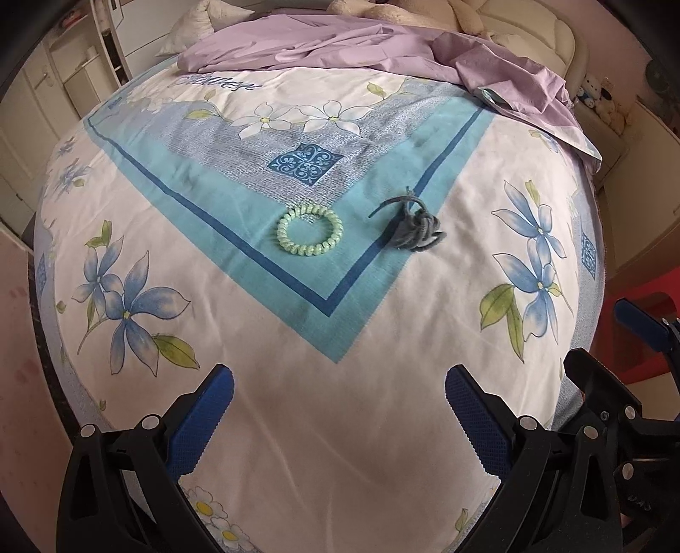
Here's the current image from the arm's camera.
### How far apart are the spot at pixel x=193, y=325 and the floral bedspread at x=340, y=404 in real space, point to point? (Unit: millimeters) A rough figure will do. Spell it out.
One hundred forty-four millimetres

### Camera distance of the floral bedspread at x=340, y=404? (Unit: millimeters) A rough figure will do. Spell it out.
One hundred eighty millimetres

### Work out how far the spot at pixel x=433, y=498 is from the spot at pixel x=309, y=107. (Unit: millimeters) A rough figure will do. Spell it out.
Five hundred twenty-two millimetres

